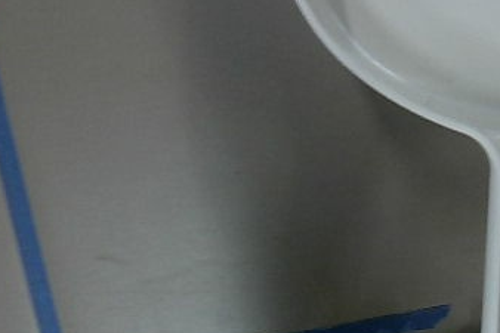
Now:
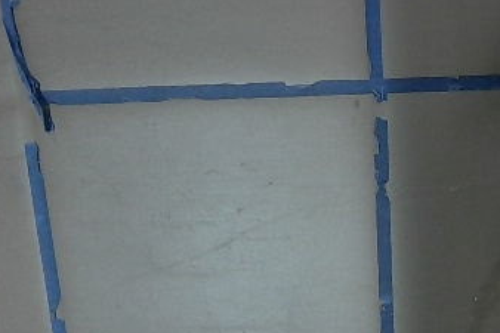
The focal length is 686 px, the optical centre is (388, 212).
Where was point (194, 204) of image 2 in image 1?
out of view
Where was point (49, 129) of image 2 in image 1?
out of view
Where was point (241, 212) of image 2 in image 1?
out of view
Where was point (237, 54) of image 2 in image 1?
out of view
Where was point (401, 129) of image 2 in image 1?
out of view
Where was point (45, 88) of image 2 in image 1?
out of view
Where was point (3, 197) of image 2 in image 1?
out of view
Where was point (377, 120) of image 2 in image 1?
out of view
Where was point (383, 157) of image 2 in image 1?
out of view
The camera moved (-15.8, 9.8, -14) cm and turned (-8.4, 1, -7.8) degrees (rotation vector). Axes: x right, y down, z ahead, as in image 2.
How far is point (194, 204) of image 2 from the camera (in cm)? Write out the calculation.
Match in image 1: out of view, so can't triangulate
Depth by eye ≈ 48.4 cm
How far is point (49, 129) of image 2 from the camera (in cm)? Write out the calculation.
Match in image 1: out of view, so can't triangulate
Depth by eye ≈ 46.8 cm
